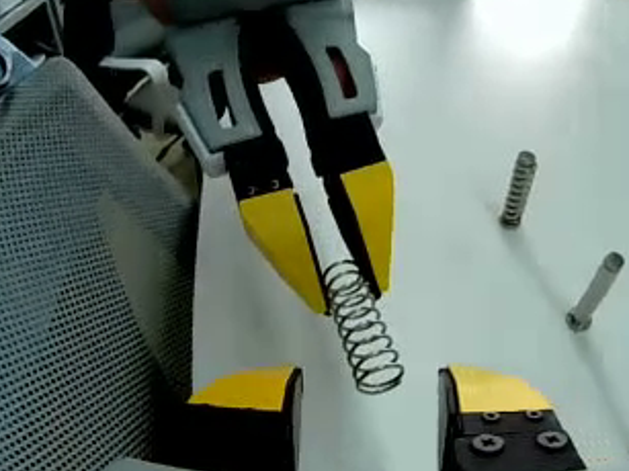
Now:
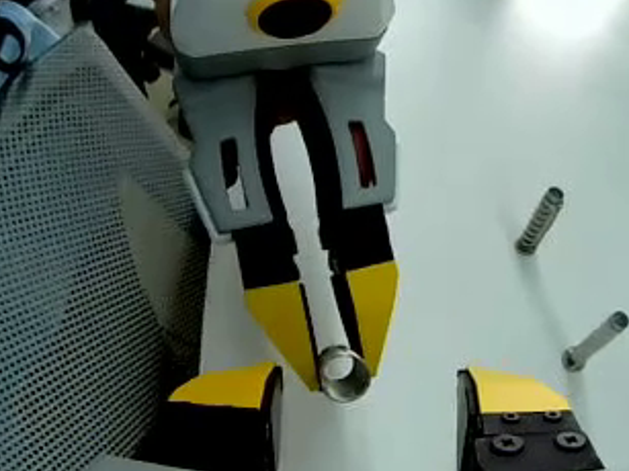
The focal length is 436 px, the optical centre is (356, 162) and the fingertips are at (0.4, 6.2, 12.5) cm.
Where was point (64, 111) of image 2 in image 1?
[45, 131]
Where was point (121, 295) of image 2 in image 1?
[109, 314]
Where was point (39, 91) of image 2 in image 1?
[21, 111]
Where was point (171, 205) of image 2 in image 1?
[155, 228]
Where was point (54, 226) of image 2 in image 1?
[39, 240]
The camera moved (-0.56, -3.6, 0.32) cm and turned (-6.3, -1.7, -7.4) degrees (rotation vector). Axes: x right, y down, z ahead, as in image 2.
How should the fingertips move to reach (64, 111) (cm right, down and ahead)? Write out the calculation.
In image 1: (45, 131)
Lens distortion: too large to triangulate
Depth by eye ≈ 21.4 cm
Right of the camera ≈ -17.2 cm
Down from the camera ≈ -3.0 cm
Offset = (right, down, depth) − fingertips = (-17.2, -3.0, 21.4) − (0.4, 6.2, 12.5) = (-17.6, -9.2, 8.9) cm
Between the fingers? no
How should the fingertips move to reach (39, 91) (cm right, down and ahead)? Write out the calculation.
In image 1: (21, 111)
Lens distortion: too large to triangulate
Depth by eye ≈ 19.8 cm
Right of the camera ≈ -18.0 cm
Down from the camera ≈ -4.1 cm
Offset = (right, down, depth) − fingertips = (-18.0, -4.1, 19.8) − (0.4, 6.2, 12.5) = (-18.4, -10.3, 7.3) cm
Between the fingers? no
